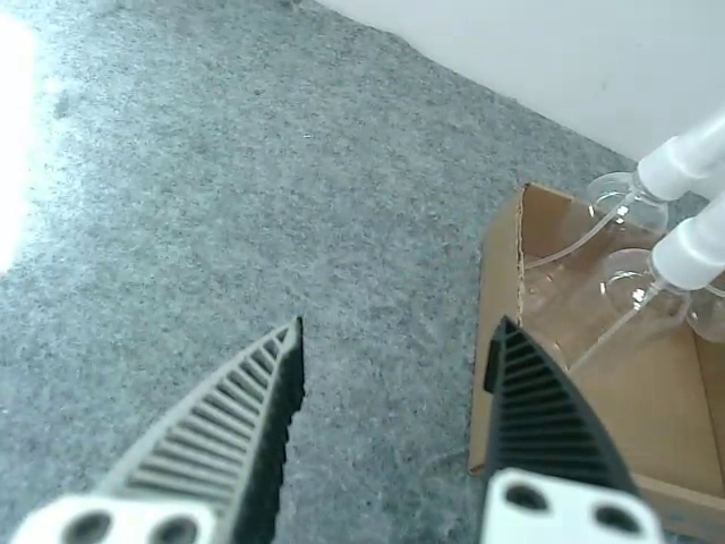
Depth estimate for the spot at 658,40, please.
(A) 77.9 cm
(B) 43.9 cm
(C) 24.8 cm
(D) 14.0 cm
B
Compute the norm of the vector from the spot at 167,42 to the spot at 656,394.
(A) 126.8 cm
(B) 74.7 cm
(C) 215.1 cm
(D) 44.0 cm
D
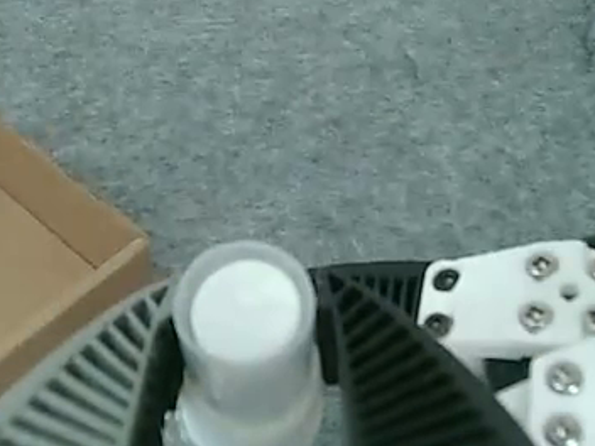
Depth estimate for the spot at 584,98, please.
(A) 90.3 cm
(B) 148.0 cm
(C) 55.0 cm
C
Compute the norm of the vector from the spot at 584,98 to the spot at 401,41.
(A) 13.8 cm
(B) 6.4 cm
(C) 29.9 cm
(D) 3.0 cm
A
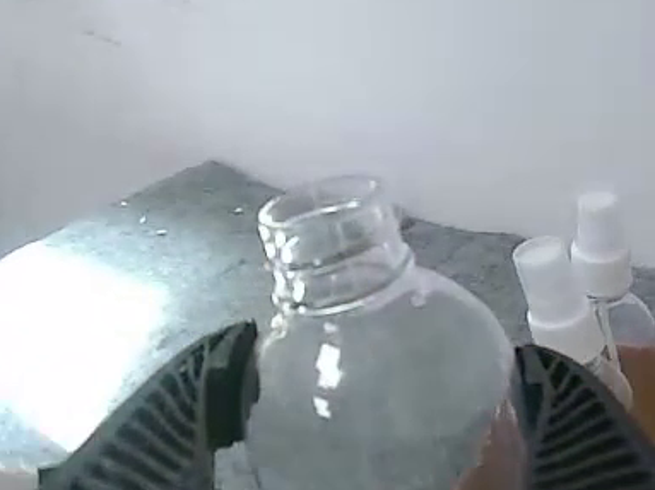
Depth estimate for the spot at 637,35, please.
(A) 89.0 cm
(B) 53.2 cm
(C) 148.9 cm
B
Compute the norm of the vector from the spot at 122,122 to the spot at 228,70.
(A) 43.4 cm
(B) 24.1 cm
B
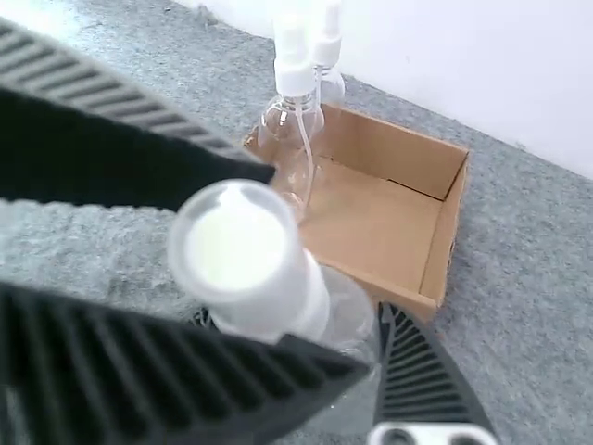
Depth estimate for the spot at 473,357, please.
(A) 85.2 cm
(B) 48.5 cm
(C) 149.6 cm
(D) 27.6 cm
D
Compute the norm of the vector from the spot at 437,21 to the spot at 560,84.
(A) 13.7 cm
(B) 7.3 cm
A
